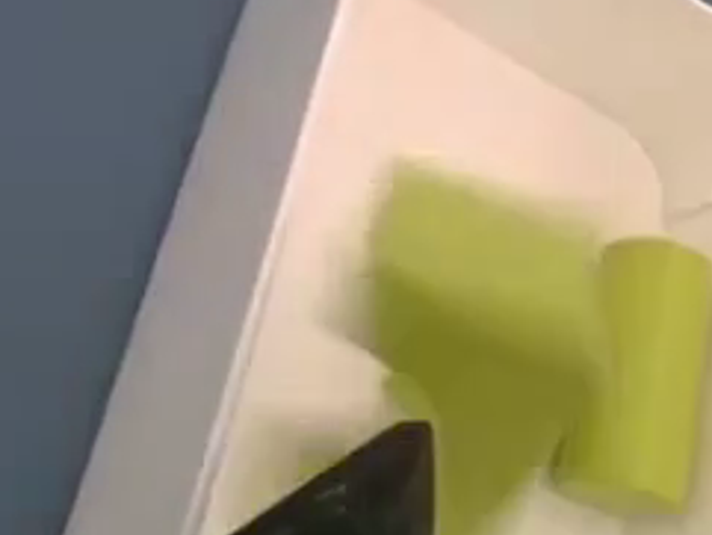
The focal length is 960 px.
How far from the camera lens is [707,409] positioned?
8.25 inches

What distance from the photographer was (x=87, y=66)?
19.0 centimetres

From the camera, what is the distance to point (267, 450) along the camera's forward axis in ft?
0.608

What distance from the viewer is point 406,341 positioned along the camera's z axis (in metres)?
0.203

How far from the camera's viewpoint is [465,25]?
0.742ft

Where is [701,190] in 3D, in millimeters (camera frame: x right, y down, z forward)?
(88, -20, 233)

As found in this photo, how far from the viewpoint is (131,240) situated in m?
0.186

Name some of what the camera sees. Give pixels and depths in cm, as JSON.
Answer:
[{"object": "round yellow-green block", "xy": [639, 362], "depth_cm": 20.3}]

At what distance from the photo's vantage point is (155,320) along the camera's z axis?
167 millimetres

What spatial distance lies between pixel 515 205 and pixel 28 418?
0.112 metres

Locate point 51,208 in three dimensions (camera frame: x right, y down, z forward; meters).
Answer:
(-0.052, -0.010, 0.181)

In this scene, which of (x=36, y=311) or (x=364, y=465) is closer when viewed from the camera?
(x=364, y=465)

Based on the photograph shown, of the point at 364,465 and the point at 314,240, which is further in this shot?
the point at 314,240

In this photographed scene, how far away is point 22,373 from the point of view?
172mm

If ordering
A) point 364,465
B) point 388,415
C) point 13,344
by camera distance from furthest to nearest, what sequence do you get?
point 388,415 > point 13,344 > point 364,465

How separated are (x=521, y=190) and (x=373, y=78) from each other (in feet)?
0.142

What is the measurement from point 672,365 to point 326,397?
7.5 cm
